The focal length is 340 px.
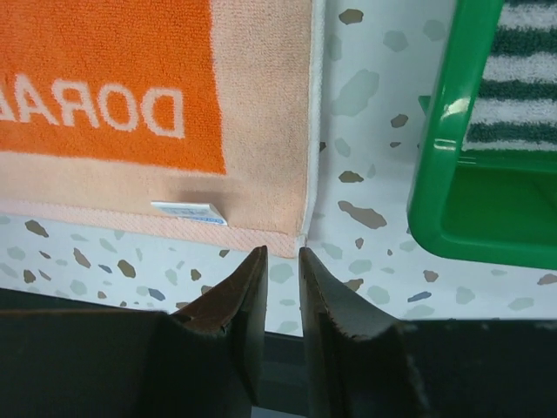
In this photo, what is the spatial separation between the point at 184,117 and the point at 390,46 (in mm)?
107

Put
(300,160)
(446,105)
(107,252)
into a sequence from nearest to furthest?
(446,105)
(300,160)
(107,252)

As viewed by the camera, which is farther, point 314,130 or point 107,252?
point 107,252

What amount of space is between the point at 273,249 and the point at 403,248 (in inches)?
3.23

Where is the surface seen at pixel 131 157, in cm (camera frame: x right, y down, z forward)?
(-9.1, -3.4, 20.2)

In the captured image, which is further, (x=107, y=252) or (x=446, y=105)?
(x=107, y=252)

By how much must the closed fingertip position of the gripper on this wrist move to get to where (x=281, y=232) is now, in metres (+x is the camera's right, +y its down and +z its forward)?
(-0.001, -0.007, 0.066)

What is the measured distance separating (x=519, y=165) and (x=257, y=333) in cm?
15.0

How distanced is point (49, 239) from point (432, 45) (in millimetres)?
300

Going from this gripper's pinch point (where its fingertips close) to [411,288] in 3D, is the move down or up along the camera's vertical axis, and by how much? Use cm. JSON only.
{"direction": "down", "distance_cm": 3.2}

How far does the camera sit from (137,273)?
275 mm

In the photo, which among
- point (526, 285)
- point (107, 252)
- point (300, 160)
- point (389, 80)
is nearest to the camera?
point (389, 80)

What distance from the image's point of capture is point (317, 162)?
185mm

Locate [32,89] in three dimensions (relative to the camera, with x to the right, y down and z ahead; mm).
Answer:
(-142, -70, 190)

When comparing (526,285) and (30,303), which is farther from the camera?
(30,303)

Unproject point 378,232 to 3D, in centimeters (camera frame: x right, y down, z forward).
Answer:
(5.7, 1.1, 21.0)

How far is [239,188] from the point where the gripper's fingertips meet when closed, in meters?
0.066

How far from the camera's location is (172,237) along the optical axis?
0.239 meters

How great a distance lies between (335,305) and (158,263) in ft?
0.696

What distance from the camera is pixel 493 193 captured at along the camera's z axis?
15.6cm

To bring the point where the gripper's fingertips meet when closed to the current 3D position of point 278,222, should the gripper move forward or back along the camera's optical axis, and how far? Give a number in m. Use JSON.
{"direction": "forward", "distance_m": 0.061}

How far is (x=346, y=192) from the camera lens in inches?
7.85

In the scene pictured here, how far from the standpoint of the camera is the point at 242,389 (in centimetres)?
8.1

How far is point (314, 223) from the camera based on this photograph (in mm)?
216

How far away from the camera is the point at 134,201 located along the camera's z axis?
223 mm

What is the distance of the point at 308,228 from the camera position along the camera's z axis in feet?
0.697

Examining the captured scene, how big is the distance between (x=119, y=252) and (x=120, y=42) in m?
0.159
